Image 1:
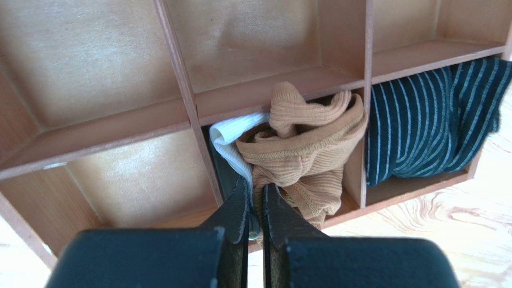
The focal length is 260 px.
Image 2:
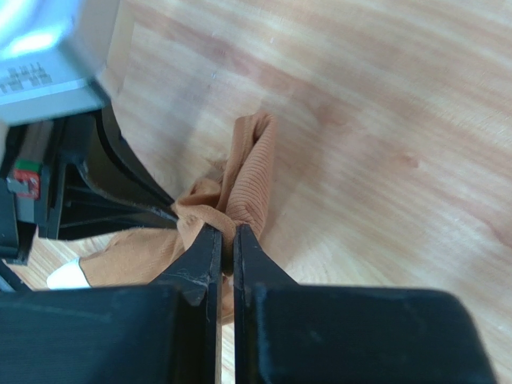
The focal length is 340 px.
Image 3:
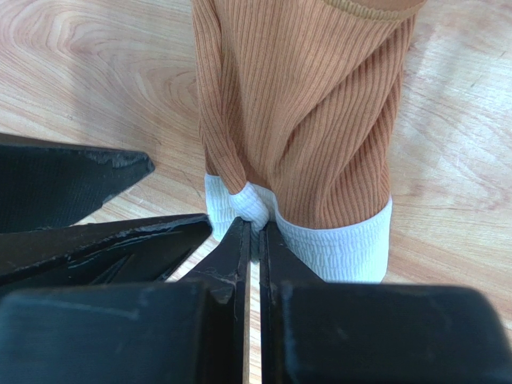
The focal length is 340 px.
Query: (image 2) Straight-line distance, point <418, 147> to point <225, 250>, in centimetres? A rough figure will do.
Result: About 13cm.
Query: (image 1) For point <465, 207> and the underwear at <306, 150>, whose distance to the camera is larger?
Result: Point <465, 207>.
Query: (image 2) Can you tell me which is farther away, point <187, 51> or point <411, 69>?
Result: Point <187, 51>.
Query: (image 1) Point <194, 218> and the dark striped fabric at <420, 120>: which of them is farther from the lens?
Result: Point <194, 218>.
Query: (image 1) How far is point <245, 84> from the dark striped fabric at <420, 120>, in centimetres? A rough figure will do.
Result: About 9cm.
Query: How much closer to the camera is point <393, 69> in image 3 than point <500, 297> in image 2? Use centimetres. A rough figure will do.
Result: 7cm.
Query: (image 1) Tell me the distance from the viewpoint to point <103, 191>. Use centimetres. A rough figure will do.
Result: About 16cm.
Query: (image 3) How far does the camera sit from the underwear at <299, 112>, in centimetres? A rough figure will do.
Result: About 11cm.
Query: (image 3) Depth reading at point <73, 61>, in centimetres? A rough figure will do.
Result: About 16cm.
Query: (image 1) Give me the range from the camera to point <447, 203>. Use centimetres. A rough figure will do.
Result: About 27cm.
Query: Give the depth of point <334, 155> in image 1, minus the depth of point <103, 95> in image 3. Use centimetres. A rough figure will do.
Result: -4cm.
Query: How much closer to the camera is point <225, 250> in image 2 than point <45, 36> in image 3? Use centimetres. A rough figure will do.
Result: 6cm.
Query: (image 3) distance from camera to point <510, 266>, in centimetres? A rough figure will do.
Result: About 13cm.
